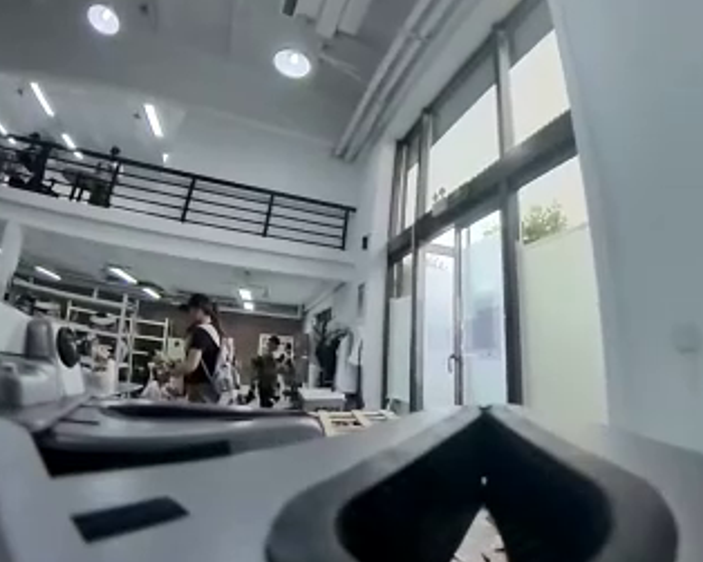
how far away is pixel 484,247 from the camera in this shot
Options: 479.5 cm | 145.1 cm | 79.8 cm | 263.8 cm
263.8 cm

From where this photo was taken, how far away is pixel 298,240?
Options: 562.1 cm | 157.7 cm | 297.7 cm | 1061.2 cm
562.1 cm

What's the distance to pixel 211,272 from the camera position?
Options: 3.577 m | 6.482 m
6.482 m

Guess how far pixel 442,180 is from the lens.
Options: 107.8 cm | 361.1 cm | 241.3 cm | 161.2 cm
361.1 cm

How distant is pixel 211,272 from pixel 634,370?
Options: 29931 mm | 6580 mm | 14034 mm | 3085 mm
6580 mm

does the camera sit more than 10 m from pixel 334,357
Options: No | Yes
No

